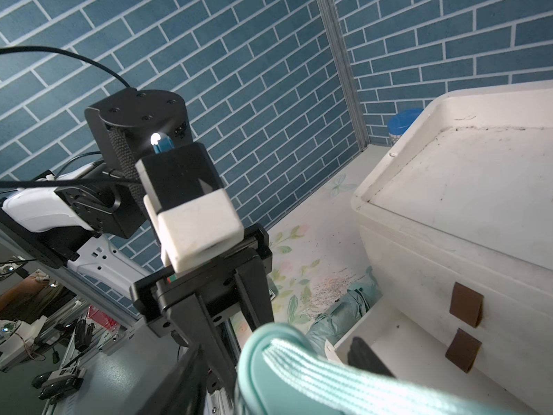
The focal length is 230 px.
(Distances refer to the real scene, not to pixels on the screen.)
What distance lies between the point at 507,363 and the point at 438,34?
0.63m

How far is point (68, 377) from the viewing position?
2.094 feet

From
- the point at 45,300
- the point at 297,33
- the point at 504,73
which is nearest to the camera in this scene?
the point at 504,73

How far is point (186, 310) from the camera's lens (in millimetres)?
130

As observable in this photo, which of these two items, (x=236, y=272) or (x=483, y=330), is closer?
(x=236, y=272)

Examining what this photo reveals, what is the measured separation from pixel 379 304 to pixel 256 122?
1.967ft

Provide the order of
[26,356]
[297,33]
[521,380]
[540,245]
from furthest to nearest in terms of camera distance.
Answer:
[26,356] → [297,33] → [521,380] → [540,245]

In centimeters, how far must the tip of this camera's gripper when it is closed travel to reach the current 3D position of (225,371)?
6.2

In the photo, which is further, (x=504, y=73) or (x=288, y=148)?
(x=288, y=148)

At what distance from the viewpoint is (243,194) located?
0.81 meters

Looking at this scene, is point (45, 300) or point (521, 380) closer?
point (521, 380)

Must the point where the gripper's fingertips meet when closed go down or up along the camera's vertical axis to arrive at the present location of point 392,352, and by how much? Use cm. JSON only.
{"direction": "down", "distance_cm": 16.3}

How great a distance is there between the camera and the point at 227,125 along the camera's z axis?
71.9 centimetres

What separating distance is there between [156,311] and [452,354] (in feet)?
0.94

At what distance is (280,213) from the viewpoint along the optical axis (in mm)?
891

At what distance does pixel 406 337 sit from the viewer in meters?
0.38

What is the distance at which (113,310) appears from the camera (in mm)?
661

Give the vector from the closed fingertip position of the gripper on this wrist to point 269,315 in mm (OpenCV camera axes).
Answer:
(-2, 9, 49)

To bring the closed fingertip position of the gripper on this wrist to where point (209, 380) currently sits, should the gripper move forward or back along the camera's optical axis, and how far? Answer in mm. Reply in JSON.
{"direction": "forward", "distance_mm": 111}

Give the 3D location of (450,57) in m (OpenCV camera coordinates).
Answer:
(0.406, -0.326, 0.569)

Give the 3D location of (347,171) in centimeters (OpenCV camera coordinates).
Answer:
(24.7, -11.8, 83.3)

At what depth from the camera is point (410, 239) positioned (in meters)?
0.22

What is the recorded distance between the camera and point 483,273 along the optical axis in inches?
6.89

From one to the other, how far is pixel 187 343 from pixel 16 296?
5.088ft

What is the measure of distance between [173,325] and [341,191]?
69.8 centimetres

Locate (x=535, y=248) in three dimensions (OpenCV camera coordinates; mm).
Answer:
(187, 28, 173)

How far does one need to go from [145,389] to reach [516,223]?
718 millimetres
